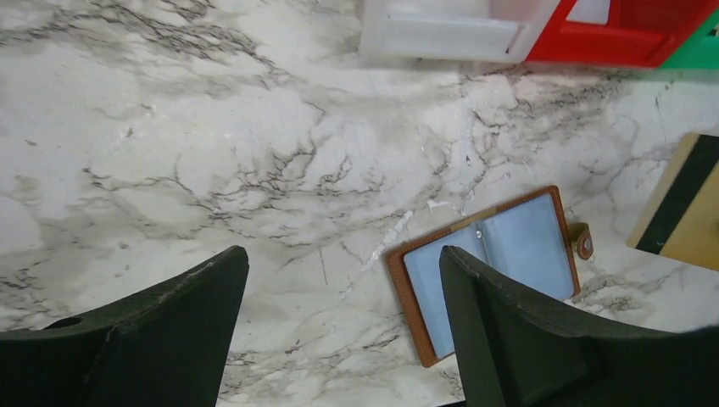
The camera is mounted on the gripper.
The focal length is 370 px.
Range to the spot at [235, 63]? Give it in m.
Estimated at 0.245 m.
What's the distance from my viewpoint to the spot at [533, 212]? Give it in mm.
I'd say 304 mm.
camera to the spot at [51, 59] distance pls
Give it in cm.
Somewhere near 22.1 cm.
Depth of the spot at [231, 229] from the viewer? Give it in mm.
Roughly 257 mm.
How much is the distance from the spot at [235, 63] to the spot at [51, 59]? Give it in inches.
The distance is about 4.2 in.
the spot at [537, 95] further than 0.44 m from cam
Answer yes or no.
no
